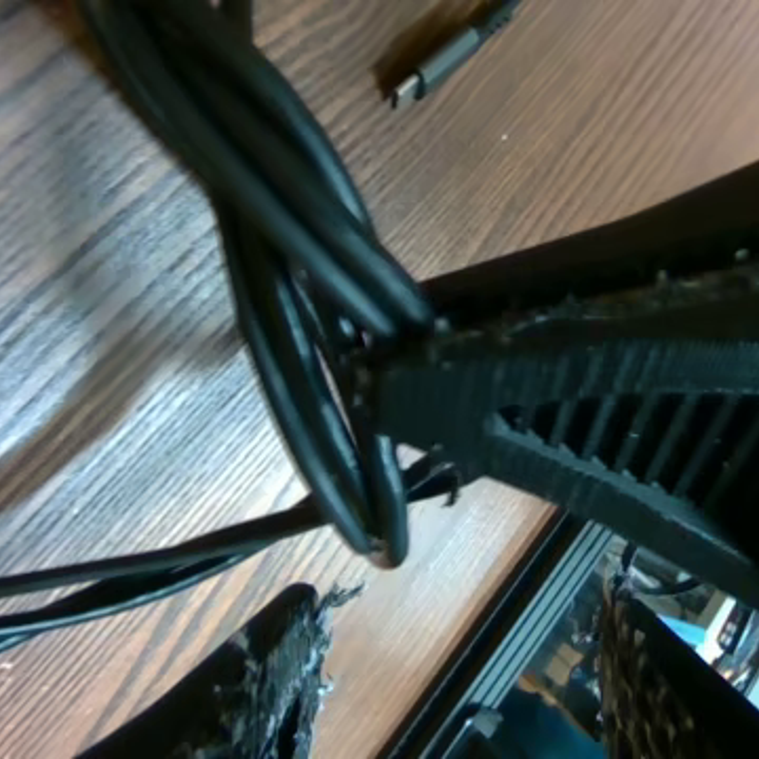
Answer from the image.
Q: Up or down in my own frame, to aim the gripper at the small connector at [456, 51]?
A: Go up.
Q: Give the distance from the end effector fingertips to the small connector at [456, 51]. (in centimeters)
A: Something like 14.4 centimeters.
